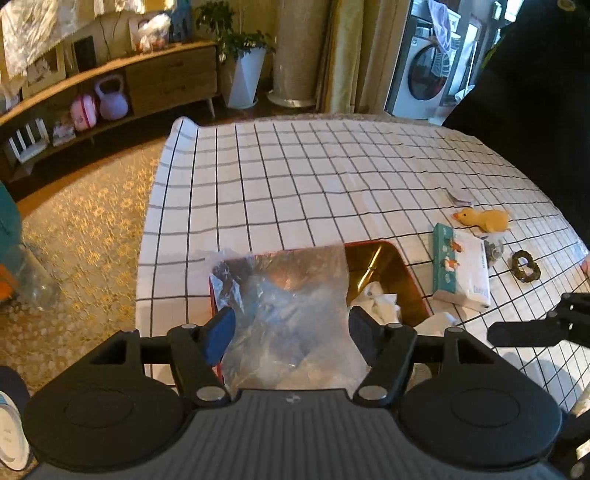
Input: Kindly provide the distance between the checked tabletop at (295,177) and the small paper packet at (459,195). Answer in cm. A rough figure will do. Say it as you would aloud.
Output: twenty-nine centimetres
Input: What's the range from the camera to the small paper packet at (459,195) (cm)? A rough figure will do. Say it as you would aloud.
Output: forty-two centimetres
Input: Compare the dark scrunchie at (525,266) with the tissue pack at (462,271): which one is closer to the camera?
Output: the tissue pack
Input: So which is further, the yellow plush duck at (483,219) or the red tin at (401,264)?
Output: the yellow plush duck
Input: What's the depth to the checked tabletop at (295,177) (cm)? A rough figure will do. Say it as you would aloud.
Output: forty-two centimetres
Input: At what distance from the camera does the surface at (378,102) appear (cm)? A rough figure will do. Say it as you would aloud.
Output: one hundred fifty-three centimetres
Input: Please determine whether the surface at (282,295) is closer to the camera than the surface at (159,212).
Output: yes
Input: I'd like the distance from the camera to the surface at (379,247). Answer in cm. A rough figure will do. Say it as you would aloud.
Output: twenty-seven centimetres
